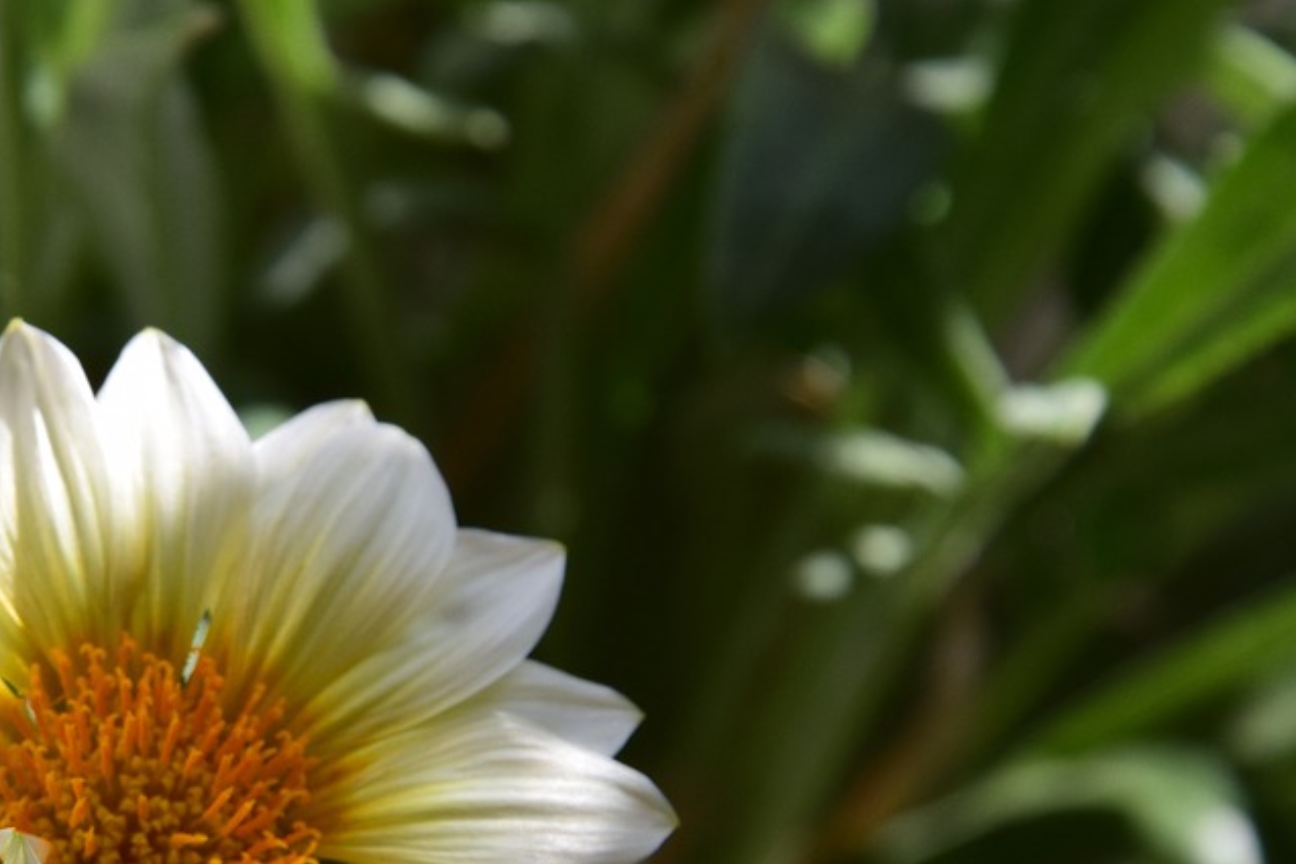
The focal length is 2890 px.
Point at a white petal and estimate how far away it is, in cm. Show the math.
Pixel: (494, 810)
Edge pixels: (339, 805), (673, 816)
Size in the image = √((673 - 339)² + (816 - 805)²) = 334 px
Actual size ≈ 2.3 cm
Depth = focal length · actual size / size in the image = 2890 · 2.3 / 334 = 19.9 cm
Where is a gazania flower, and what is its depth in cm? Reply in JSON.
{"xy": [192, 771], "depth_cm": 20.4}
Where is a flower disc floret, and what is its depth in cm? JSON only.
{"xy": [155, 801], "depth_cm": 20.1}
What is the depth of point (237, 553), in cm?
19.9
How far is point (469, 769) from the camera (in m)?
0.198
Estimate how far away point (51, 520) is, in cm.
19.4
